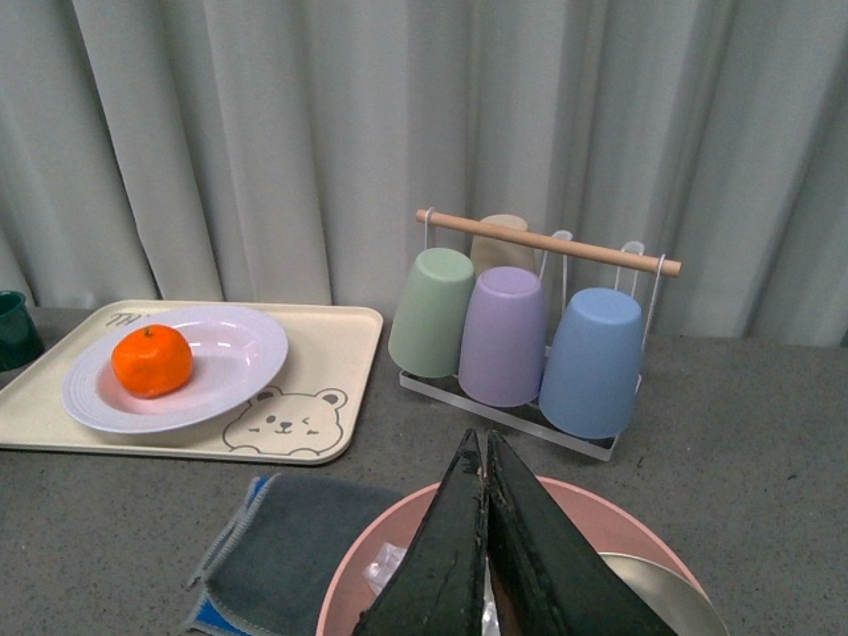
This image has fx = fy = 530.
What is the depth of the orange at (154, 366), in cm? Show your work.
Real span ≈ 7.3 cm
Opposite edges: (139, 328), (165, 392)
Apparent span = √((165 − 139)² + (392 − 328)²) = 69 px
Depth = focal length × real span / apparent span = 530 × 7.3 / 69 = 56.1 cm
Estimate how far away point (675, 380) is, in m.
0.59
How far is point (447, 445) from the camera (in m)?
0.50
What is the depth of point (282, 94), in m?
0.55
